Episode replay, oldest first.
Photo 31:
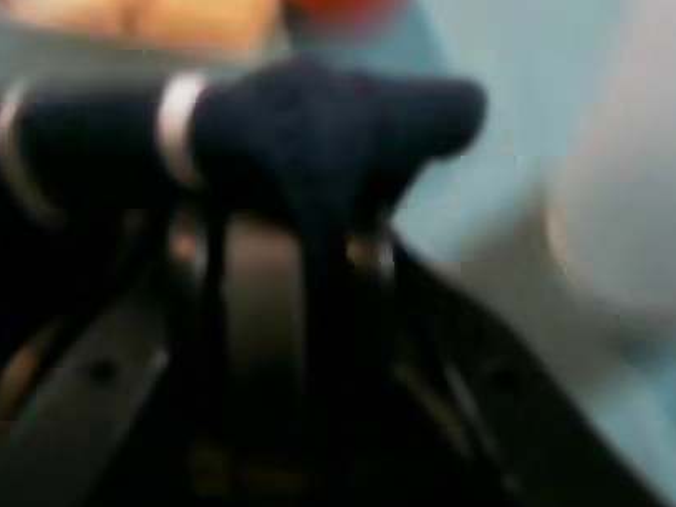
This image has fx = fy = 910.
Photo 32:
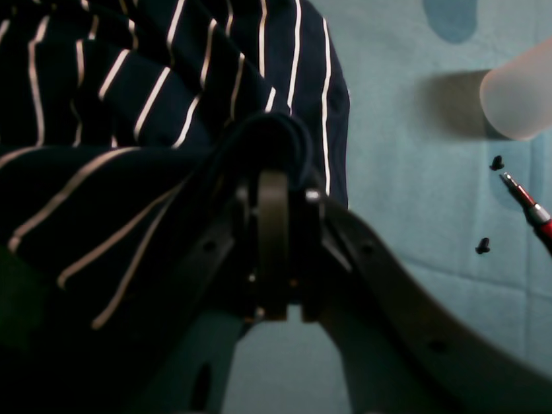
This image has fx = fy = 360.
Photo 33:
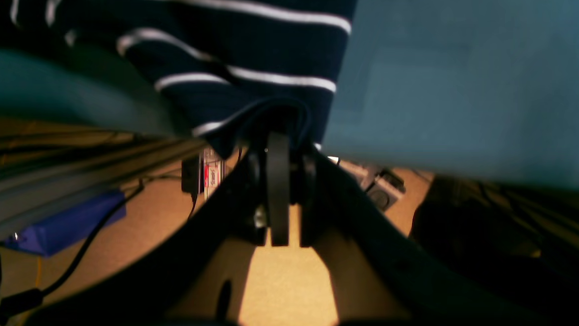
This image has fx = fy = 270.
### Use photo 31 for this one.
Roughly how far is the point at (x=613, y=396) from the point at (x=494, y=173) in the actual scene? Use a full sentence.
The point at (x=494, y=173) lies at a distance from the point at (x=613, y=396) of about 0.102 m.

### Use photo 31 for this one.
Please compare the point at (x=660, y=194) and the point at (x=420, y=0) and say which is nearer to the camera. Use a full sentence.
From the camera's viewpoint, the closer of the point at (x=660, y=194) and the point at (x=420, y=0) is the point at (x=660, y=194).

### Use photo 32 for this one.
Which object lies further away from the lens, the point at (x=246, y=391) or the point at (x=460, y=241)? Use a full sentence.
Of the point at (x=246, y=391) and the point at (x=460, y=241), the camera is farther from the point at (x=460, y=241).

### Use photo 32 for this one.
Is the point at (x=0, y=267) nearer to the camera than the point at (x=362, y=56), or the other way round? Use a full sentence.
Weighing the point at (x=362, y=56) against the point at (x=0, y=267) for camera distance, the nearer is the point at (x=0, y=267).

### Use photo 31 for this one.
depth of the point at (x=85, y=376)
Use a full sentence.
The depth of the point at (x=85, y=376) is 0.082 m.

